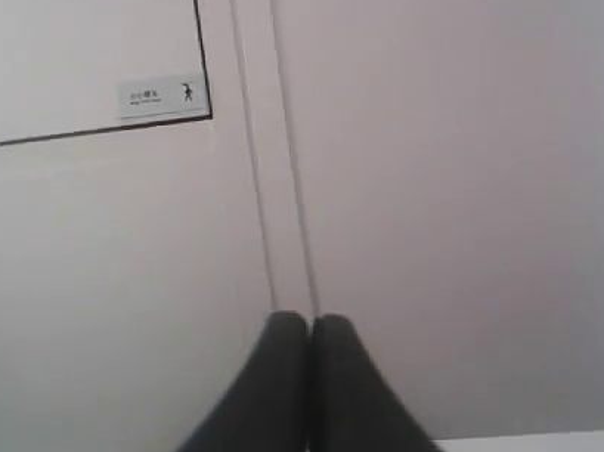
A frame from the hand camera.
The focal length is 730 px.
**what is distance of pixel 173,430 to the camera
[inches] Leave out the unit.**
52.0

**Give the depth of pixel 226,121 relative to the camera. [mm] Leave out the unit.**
1175

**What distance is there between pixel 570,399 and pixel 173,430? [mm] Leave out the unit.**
676

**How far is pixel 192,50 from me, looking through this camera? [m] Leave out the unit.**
1.156

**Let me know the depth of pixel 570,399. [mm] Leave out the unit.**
1200

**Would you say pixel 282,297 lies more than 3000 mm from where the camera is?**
no

